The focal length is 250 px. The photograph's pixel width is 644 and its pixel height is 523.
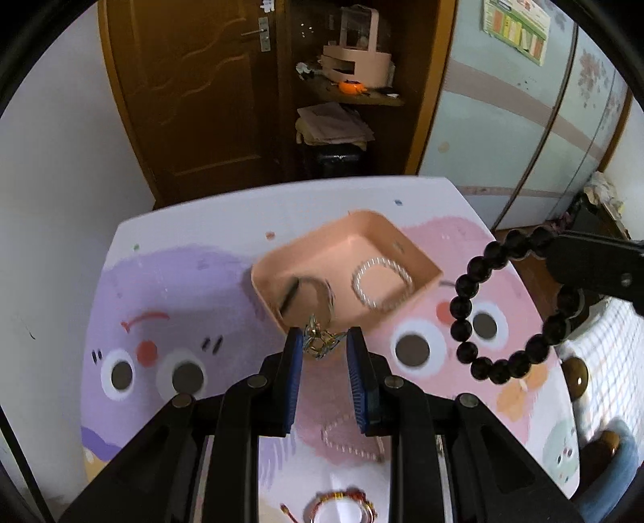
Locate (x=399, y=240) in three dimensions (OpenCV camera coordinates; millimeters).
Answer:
(95, -39, 286)

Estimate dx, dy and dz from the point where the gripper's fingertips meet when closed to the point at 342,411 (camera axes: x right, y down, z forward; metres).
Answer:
(0.022, 0.098, 0.081)

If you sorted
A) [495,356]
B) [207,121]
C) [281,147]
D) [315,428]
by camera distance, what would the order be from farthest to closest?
[281,147] > [207,121] > [495,356] > [315,428]

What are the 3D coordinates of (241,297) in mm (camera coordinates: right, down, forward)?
(-92, 29, 280)

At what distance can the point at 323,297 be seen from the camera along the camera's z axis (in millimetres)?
280

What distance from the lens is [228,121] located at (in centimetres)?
106.1

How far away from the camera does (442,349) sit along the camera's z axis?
0.247 metres

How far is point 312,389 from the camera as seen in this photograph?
22.4 cm

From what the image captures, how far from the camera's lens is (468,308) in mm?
124

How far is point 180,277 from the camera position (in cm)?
29.2

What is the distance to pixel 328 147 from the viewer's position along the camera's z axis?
0.954m

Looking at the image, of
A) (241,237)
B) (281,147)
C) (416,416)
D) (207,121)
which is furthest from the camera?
(281,147)

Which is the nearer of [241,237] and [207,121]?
[241,237]

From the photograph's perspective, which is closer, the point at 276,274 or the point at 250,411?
the point at 250,411

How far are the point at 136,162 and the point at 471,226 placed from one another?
1.542 m

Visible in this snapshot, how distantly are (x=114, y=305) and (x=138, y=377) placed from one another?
0.394ft

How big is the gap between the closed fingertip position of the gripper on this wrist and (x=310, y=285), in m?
0.160

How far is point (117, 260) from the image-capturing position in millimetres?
305

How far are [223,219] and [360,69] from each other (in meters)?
0.678

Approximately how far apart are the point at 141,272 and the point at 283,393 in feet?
1.094

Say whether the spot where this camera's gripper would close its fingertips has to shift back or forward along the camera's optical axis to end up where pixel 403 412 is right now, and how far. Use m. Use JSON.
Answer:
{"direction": "back", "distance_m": 0.068}

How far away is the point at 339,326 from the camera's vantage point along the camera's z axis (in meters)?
0.259

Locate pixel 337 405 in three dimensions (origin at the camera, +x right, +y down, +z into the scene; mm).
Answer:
(16, 127, 215)

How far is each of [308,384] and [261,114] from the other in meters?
1.305

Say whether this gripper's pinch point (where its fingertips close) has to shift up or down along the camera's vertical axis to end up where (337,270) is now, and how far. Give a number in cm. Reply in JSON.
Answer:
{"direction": "up", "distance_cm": 3.7}

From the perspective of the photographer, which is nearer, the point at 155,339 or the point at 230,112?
the point at 155,339

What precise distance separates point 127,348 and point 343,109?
48.27 inches
